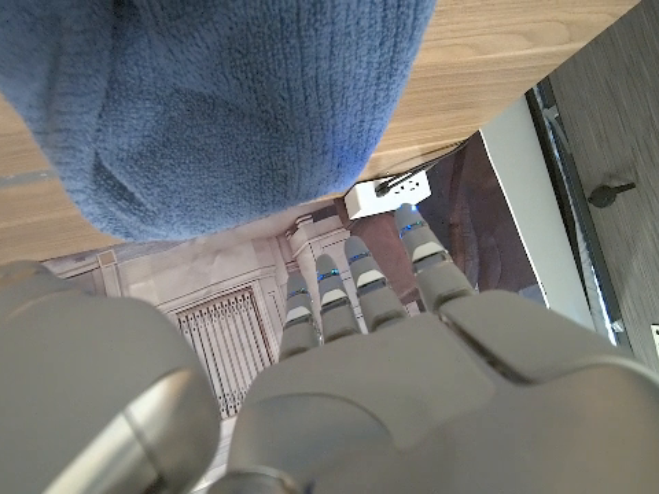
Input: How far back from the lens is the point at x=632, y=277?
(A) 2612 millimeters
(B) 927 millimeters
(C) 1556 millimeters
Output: (C)
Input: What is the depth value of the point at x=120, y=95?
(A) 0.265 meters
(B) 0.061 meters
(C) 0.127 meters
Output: (C)
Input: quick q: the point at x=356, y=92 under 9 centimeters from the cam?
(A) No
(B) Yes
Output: (A)
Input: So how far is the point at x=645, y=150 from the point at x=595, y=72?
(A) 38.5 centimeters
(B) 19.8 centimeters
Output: (A)
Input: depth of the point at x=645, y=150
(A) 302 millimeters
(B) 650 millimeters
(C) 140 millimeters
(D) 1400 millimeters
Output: (D)
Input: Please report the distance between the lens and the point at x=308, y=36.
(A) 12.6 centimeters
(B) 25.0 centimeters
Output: (A)
